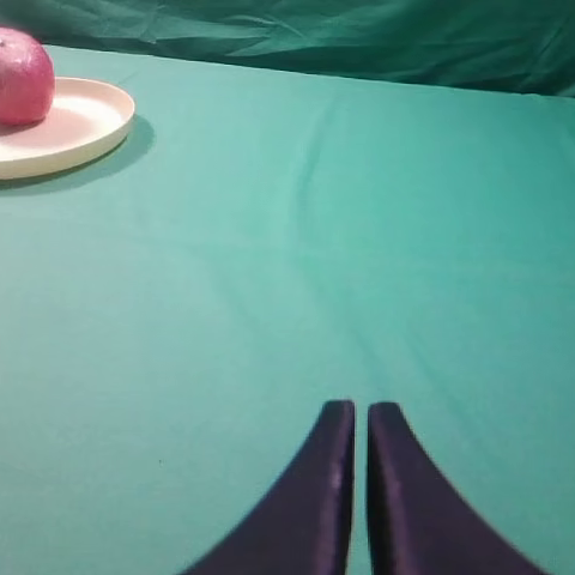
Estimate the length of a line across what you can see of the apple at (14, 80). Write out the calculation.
Physical size ≈ 8.1 cm
Endpoints: (14, 29), (14, 126)
Size in the image = 126 - 29 = 97 px
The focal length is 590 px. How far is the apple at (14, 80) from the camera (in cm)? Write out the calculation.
Distance = focal length × physical size / size in the image = 590 × 8.1 / 97 = 49.3 cm
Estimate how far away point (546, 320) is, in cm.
35.7
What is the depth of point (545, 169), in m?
0.516
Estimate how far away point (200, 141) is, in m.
0.530
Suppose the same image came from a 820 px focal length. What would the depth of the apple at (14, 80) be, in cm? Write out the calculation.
Distance = focal length × physical size / size in the image = 820 × 8.1 / 97 = 68.5 cm
